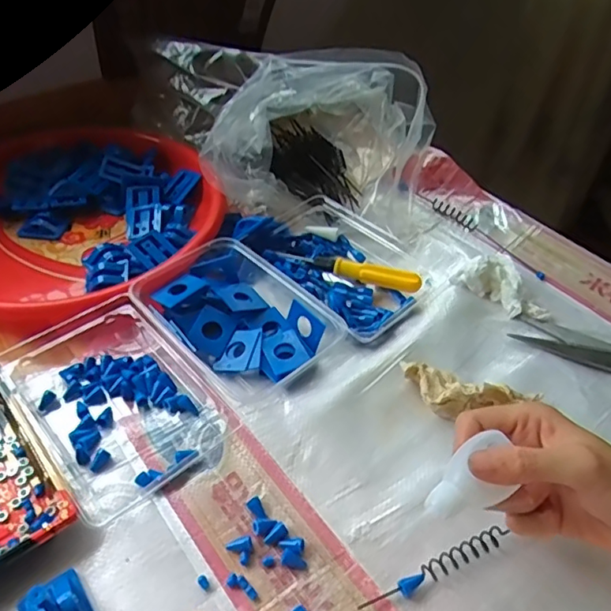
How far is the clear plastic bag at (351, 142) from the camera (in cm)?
59.4
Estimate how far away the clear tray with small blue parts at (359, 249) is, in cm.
52.4
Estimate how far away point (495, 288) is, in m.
0.492
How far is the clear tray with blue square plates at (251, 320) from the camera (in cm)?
46.7
